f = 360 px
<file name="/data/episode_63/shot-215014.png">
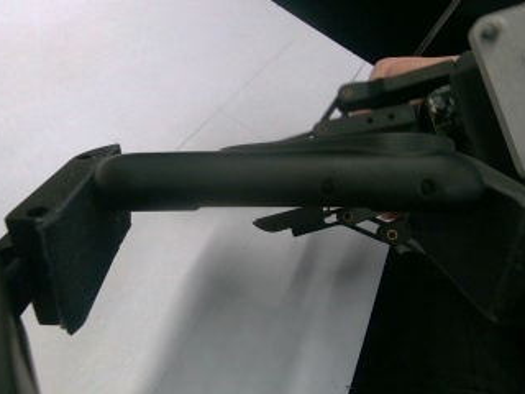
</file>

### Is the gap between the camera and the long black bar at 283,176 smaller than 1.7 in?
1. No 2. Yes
1

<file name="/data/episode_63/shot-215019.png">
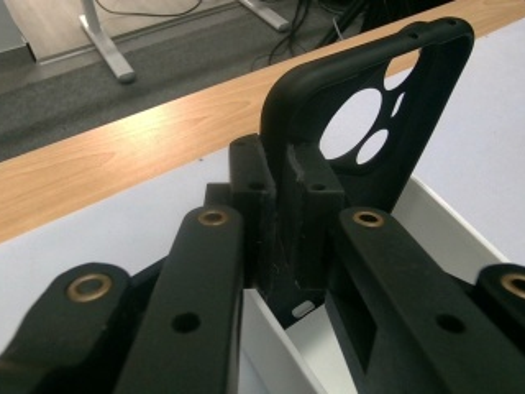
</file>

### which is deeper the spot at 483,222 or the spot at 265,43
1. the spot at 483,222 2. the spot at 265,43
2

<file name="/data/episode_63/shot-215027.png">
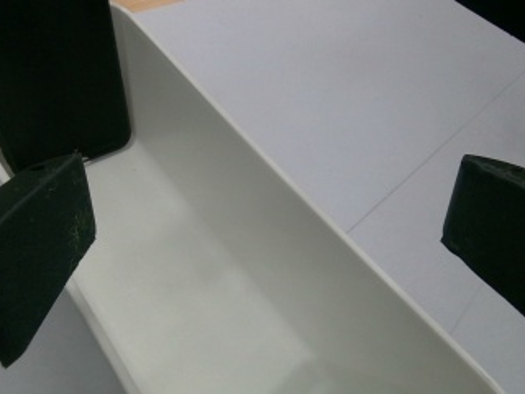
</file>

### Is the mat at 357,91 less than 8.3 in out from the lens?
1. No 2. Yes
1

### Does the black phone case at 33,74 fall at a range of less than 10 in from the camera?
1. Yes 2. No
1

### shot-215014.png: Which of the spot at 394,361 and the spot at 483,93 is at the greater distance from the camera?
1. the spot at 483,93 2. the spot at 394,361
2

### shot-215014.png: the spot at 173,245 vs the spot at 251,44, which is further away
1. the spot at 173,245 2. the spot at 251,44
2

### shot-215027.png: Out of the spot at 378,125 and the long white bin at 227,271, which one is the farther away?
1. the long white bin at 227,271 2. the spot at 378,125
2

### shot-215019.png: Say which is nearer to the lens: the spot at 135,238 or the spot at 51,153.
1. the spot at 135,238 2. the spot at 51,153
1

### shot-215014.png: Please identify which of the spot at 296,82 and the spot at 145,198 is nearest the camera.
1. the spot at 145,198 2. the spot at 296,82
1

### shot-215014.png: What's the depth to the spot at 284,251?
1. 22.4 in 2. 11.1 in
2

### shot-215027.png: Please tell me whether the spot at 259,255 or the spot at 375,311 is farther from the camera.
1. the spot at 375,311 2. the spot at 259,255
2

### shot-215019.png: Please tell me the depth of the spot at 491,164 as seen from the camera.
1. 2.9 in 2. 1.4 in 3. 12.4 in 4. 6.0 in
3

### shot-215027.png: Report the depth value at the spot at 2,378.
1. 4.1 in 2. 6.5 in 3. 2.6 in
2

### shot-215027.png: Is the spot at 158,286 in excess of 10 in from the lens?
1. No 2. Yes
1

